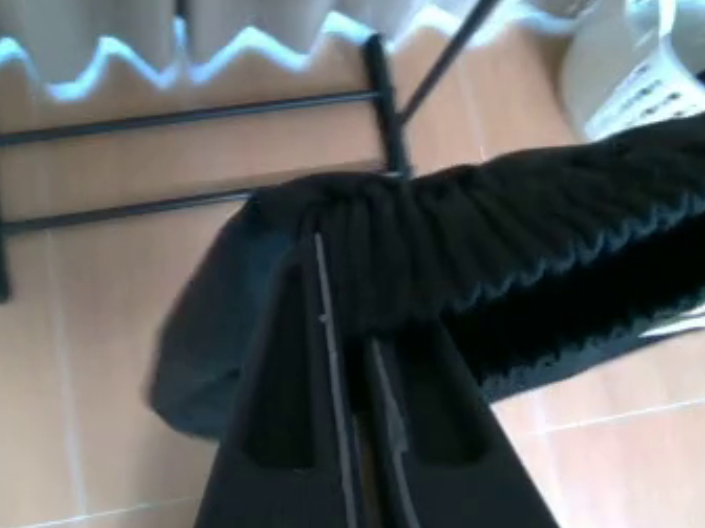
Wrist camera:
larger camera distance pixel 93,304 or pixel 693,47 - Pixel 693,47
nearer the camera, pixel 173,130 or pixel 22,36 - Pixel 22,36
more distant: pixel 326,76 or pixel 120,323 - Pixel 326,76
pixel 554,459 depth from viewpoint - 1.31 meters
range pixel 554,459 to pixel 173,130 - 0.95 meters
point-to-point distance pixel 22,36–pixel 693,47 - 1.33 meters
